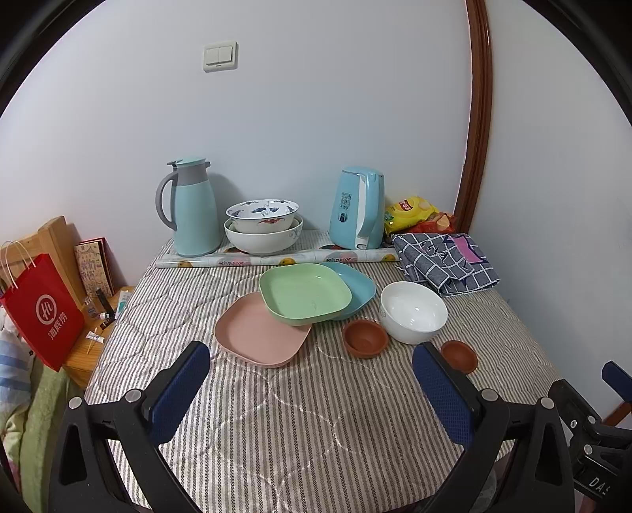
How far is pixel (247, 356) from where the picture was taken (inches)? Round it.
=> Roughly 14 inches.
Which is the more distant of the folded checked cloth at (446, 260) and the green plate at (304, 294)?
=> The folded checked cloth.
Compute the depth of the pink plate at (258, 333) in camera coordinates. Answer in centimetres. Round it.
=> Roughly 38 centimetres.
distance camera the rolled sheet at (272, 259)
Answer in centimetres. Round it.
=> Roughly 54 centimetres.
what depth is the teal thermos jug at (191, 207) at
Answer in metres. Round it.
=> Roughly 0.50 metres.
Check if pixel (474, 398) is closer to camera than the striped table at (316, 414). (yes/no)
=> Yes.
